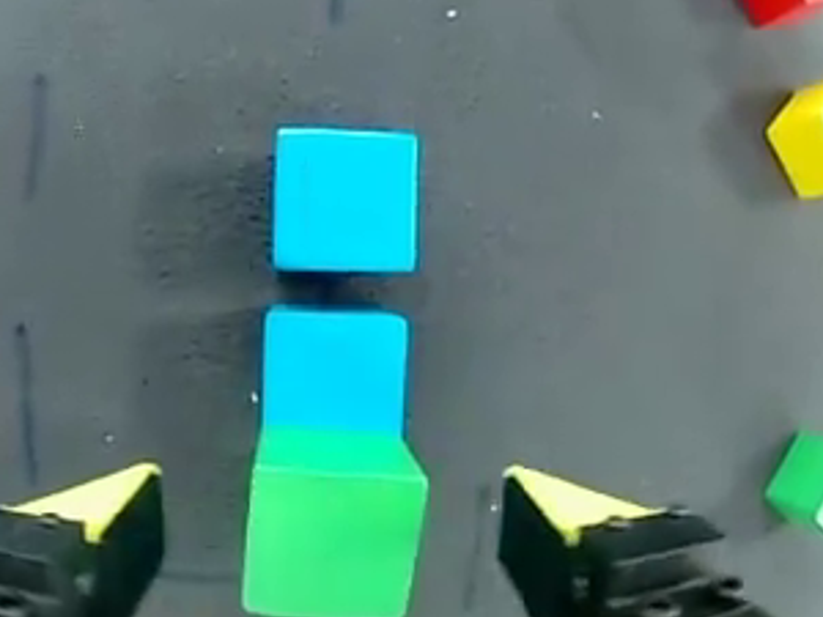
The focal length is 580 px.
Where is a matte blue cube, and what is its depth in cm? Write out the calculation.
Position in the image: (344, 182)
Edge pixels: (343, 269), (347, 129)
Size in pixels = sqrt((347 - 343)**2 + (269 - 129)**2) = 140 px
True size ~ 3.0 cm
Distance = focal length * true size / size in pixels = 580 * 3.0 / 140 = 12.4 cm
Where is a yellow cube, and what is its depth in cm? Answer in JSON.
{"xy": [818, 119], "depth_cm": 13.5}
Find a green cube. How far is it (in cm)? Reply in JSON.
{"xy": [338, 497], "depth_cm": 9.2}
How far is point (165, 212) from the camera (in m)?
0.147
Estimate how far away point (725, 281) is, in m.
0.159
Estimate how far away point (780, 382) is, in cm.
16.1
